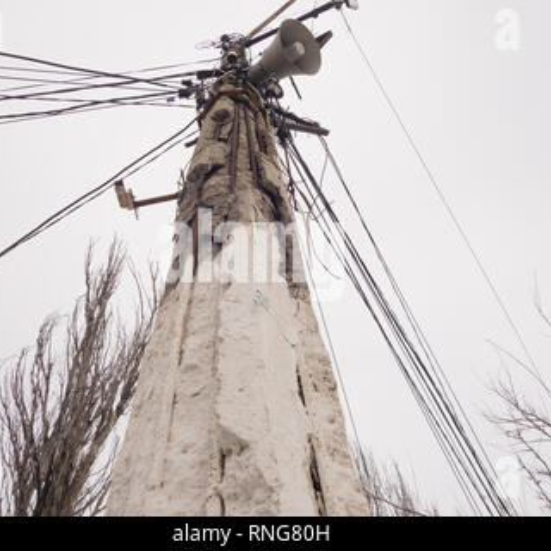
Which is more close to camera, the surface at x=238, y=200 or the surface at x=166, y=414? The surface at x=166, y=414.
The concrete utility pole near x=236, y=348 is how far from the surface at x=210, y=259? 0.91 meters.
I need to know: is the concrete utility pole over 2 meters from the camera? Yes.
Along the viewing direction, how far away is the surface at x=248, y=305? 3.45 meters.
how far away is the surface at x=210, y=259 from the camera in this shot 3.89 meters.
